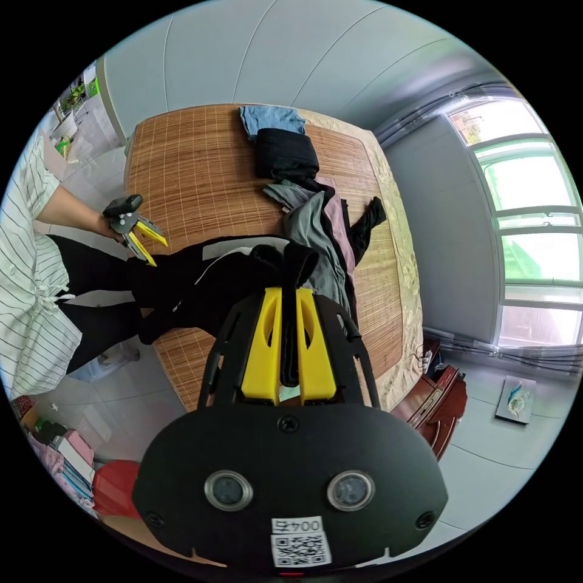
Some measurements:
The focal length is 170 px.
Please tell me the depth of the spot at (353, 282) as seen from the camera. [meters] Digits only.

0.803

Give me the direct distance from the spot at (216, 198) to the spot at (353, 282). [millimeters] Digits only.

720

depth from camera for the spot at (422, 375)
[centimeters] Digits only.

123.4

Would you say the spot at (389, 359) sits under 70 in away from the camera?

Yes

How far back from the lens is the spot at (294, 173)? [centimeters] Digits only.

59.5

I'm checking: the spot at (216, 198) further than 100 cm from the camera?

No

